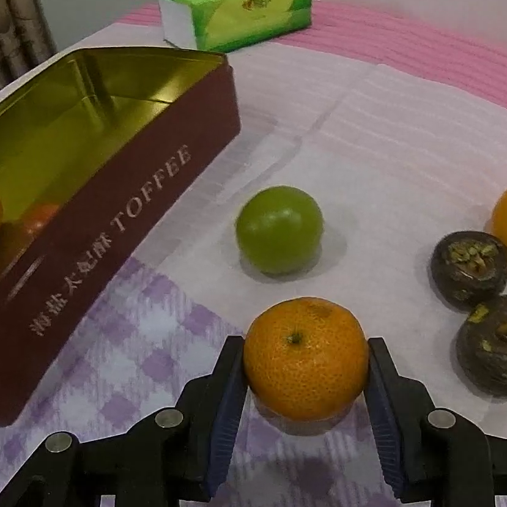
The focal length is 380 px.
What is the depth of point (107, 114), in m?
0.257
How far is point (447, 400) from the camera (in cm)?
13.1
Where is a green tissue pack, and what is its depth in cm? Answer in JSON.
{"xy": [238, 10], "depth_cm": 29.3}
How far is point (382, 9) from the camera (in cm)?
38.4
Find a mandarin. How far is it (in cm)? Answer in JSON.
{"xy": [306, 366], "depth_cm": 9.9}
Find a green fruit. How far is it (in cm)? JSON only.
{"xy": [279, 230], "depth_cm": 14.8}
